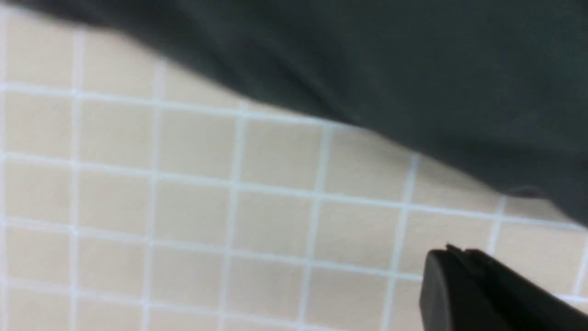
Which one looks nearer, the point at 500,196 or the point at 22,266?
the point at 500,196

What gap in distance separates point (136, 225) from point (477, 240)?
0.184 metres

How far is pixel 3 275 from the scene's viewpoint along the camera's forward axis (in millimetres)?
258

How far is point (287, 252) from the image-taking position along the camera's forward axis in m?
0.227

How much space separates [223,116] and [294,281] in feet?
0.320

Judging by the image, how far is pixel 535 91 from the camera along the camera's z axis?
19.3 cm

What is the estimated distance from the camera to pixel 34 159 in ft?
0.776

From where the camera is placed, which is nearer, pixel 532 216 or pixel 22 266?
pixel 532 216

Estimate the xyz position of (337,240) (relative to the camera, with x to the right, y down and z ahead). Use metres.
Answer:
(0.019, 0.036, 0.221)

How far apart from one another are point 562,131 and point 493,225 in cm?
5.4

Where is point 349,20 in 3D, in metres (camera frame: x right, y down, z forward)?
(0.022, -0.072, 0.197)

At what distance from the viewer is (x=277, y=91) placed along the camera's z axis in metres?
0.208

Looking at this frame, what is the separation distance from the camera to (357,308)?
0.750 ft

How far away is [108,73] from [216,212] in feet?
0.303

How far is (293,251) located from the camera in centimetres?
22.6

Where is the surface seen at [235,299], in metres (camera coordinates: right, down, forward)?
(-0.038, 0.072, 0.238)

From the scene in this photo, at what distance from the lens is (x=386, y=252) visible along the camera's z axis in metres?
0.219

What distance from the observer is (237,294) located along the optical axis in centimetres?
23.7

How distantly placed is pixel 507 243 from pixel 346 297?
87 mm

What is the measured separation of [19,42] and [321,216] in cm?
18.7
